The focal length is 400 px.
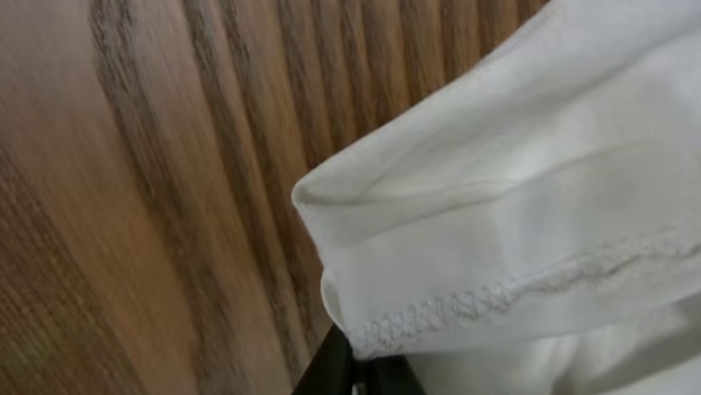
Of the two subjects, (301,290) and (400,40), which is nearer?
(400,40)

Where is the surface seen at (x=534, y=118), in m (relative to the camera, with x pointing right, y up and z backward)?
(0.039, 0.016, -0.081)

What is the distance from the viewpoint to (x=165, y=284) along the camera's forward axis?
10.1 cm

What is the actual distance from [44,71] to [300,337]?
8.3 centimetres

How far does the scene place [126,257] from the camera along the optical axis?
99mm

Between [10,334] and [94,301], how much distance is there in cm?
2.9

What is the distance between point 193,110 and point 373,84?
0.127 feet

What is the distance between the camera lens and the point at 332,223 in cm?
9.1

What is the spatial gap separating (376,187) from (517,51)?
0.039 m

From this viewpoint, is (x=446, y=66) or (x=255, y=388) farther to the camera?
(x=255, y=388)

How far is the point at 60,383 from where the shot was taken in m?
0.116

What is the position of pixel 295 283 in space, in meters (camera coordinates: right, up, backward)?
(-0.013, -0.021, -0.097)

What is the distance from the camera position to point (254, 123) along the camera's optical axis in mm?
85

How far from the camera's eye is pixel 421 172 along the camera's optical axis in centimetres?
8.7

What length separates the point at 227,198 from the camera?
0.300 feet

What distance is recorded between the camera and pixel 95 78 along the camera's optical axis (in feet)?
0.279

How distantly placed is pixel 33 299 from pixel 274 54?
92 millimetres

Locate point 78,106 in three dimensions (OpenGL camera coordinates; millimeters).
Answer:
(-59, 20, -87)

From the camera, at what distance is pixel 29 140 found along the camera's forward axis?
3.58 inches
